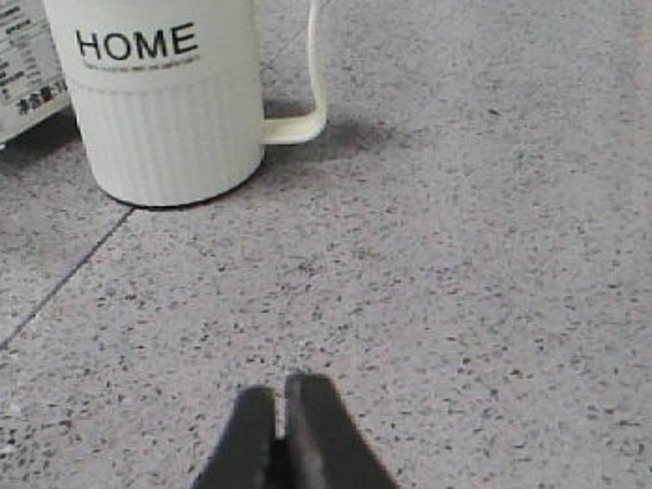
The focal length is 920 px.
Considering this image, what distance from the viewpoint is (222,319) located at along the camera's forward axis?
1.040ft

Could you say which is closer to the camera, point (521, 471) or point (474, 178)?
point (521, 471)

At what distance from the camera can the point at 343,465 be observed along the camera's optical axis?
0.302 feet

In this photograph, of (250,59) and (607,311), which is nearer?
(607,311)

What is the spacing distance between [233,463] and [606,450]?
0.195m

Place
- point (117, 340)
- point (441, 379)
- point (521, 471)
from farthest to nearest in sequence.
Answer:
point (117, 340), point (441, 379), point (521, 471)

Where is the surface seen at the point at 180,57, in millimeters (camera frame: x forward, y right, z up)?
(332, -53, 69)

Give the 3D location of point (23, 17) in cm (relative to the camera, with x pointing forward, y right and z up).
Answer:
(37.5, -12.6, 9.4)

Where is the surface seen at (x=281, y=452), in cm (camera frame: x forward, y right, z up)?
(9.6, -0.5, -2.1)

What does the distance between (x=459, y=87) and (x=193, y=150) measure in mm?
146

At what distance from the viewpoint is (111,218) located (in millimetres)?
371

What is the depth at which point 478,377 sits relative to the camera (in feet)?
0.947

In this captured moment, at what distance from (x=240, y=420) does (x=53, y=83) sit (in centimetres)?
32.6

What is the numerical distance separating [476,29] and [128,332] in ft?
0.889

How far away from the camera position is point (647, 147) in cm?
38.6

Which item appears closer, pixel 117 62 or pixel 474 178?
pixel 117 62

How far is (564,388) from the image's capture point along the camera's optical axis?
283 millimetres

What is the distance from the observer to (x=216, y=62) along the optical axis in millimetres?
341

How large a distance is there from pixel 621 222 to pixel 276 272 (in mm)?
128

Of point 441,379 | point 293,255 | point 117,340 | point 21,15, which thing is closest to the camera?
point 441,379

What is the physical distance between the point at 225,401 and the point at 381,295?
0.226 ft

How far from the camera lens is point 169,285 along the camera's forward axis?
333 millimetres

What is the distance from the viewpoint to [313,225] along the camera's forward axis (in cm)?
35.7
